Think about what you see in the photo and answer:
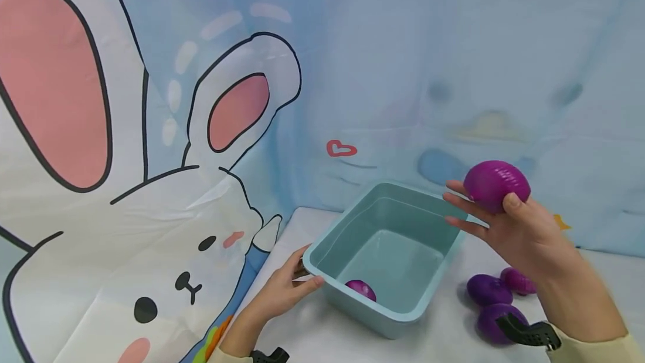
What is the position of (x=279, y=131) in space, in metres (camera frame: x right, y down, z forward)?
(-0.098, -0.128, 0.659)

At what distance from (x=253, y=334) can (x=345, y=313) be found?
0.221m

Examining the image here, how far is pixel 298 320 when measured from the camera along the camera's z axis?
0.605 metres

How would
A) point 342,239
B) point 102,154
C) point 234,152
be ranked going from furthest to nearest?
point 342,239 > point 234,152 > point 102,154

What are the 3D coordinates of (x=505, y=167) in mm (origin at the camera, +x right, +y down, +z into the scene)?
(218, -18, 354)

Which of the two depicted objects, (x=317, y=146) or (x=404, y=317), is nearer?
(x=404, y=317)

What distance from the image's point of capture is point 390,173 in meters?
0.676

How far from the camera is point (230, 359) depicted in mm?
427

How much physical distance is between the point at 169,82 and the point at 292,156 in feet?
1.171

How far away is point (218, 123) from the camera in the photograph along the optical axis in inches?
19.37

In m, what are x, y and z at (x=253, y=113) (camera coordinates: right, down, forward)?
(-0.134, -0.145, 0.556)

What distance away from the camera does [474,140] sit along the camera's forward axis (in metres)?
0.568

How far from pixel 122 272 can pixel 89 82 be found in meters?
0.260

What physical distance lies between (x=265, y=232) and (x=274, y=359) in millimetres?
341

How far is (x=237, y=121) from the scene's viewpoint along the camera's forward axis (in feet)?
1.718

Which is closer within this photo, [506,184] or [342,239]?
[506,184]

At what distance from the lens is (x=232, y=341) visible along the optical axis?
1.476 feet

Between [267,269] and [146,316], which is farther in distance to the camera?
[267,269]

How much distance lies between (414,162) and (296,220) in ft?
1.297

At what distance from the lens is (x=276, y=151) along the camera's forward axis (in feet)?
2.270

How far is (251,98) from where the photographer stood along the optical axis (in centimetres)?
54.3

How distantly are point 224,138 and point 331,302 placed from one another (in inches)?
17.56

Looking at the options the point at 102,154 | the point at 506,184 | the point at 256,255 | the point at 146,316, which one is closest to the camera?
the point at 102,154
